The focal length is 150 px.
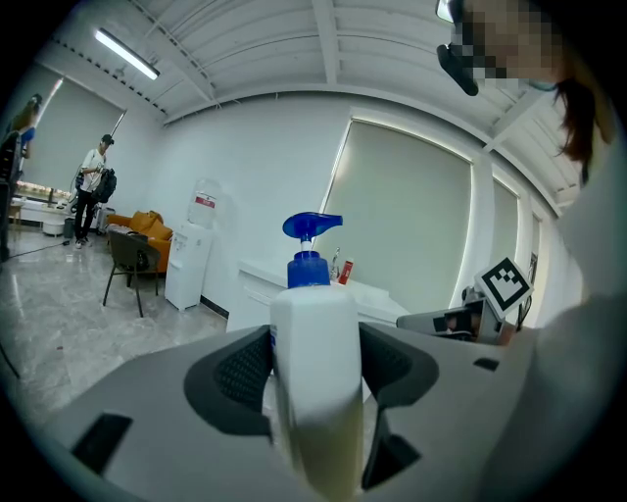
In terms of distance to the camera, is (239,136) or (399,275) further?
(239,136)

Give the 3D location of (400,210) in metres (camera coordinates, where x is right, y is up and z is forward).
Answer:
(0.870, 0.421, 1.332)

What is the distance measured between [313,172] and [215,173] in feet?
4.038

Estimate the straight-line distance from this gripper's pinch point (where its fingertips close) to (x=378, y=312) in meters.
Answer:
0.702

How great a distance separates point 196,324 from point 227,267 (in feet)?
2.070

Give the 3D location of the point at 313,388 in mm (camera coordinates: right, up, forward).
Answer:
(0, -71, 60)

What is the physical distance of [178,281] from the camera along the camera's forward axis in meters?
1.098

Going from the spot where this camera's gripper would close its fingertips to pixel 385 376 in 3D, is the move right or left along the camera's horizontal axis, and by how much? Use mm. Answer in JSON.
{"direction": "right", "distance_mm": 28}

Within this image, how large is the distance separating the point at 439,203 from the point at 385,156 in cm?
78.4

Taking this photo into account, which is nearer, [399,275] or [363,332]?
[363,332]

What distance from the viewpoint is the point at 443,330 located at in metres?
0.148

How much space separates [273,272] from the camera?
31.07 inches

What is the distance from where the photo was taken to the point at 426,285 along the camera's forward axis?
4.163ft

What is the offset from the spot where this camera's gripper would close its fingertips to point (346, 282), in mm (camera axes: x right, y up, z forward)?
(256, -193, 1045)

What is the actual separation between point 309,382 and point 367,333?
41 millimetres

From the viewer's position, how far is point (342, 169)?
1.420 meters

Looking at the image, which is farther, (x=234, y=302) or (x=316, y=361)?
(x=234, y=302)

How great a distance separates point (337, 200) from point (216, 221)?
4.280 ft

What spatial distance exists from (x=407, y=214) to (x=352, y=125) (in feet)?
4.104

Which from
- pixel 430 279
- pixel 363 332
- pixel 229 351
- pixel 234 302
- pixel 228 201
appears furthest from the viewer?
pixel 228 201

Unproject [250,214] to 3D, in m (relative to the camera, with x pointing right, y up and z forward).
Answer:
(-0.622, 0.376, 1.373)

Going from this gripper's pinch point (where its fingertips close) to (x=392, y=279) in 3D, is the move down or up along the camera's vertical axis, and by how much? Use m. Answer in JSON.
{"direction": "down", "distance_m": 0.214}

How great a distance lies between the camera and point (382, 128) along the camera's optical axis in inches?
54.43

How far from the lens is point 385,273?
132.5 centimetres

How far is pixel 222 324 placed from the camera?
4.189 ft

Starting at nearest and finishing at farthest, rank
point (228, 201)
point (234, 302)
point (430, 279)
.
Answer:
point (234, 302)
point (430, 279)
point (228, 201)

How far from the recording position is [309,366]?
0.064m
